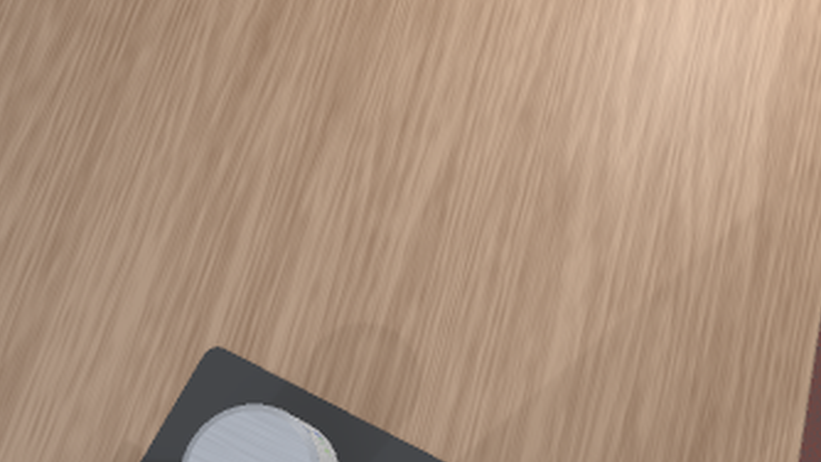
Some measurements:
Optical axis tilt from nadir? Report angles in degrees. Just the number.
17
